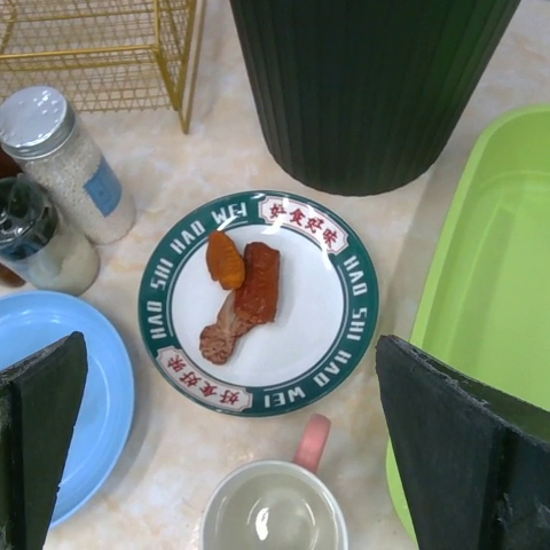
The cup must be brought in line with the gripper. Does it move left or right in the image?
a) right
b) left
b
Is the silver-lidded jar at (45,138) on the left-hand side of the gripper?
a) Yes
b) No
a
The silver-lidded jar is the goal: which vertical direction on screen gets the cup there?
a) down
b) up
b
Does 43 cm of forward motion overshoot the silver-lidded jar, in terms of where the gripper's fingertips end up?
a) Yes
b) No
a
